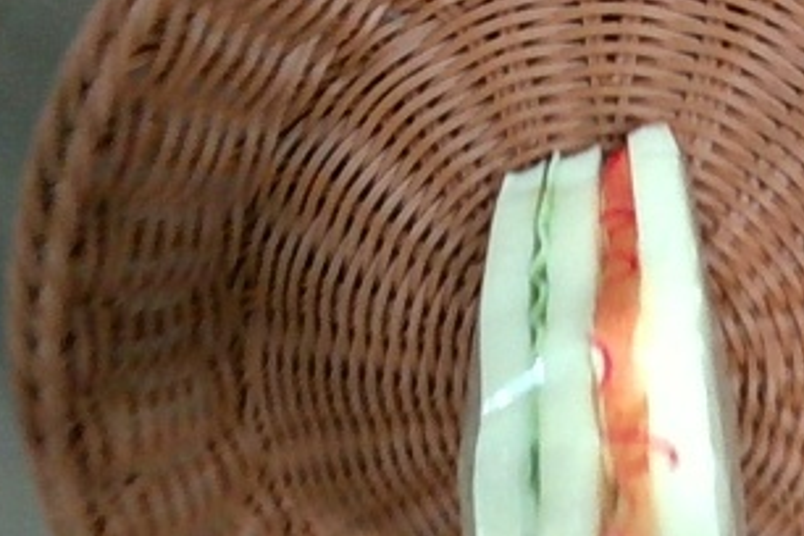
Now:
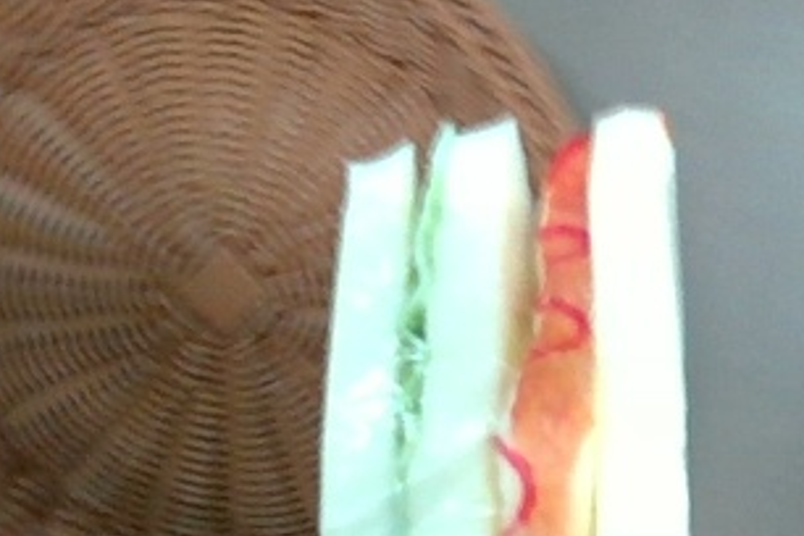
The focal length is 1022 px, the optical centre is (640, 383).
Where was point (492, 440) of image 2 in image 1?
moved
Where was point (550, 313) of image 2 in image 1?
moved
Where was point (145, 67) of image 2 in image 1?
[602, 29]
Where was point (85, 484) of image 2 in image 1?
out of view
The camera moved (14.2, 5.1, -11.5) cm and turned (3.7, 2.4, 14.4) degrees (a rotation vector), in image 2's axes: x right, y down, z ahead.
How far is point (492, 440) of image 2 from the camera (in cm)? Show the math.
Match in image 1: it moved, so can't triangulate
Depth by eye ~ 11.9 cm
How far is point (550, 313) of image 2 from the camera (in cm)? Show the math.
Match in image 1: it moved, so can't triangulate
Depth by eye ~ 12.7 cm
